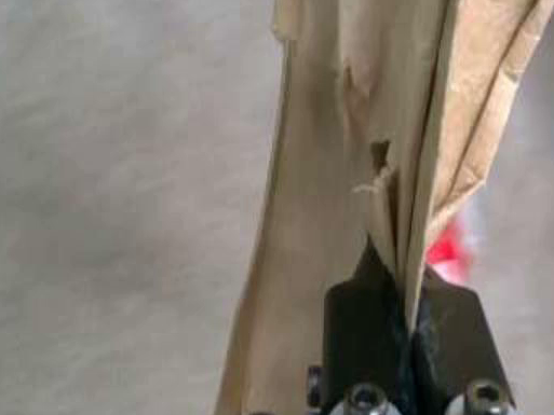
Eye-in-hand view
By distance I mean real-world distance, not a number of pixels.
est. distance the point at (x=169, y=393) to the point at (x=138, y=263):
6.6 cm
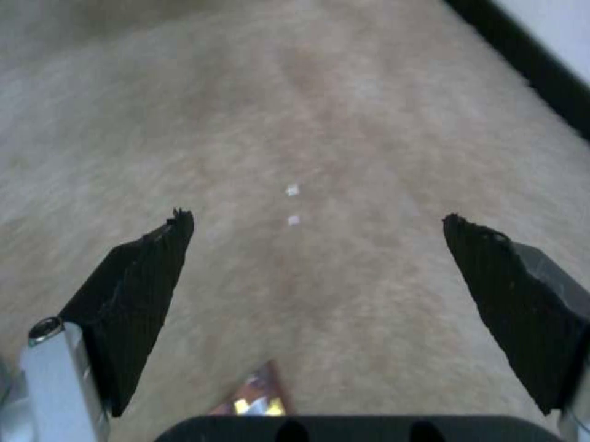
est. distance the point at (x=434, y=96) to the point at (x=417, y=377):
29.4 cm
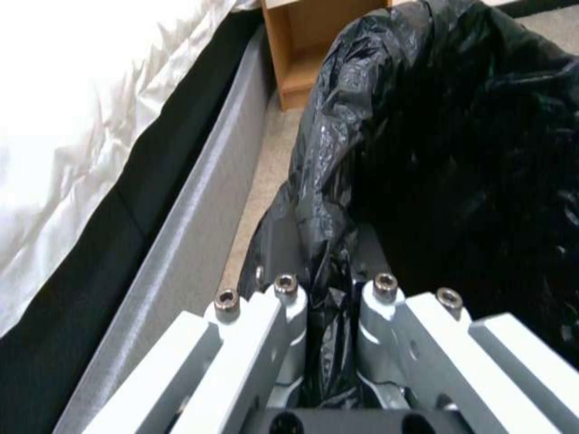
est. distance the point at (x=125, y=263) to the point at (x=132, y=323):
7.7 cm
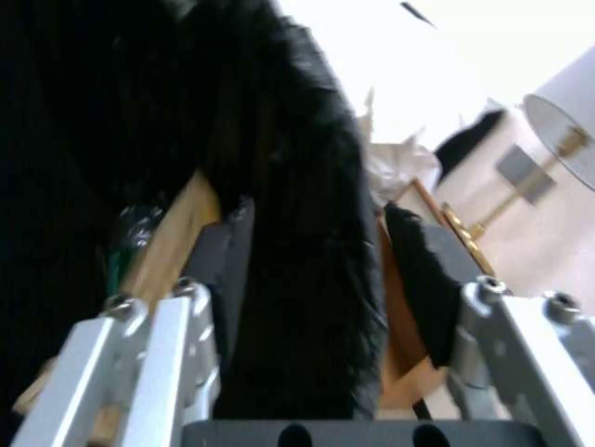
est. distance the point at (x=524, y=154) to the point at (x=383, y=95):
63.7 cm
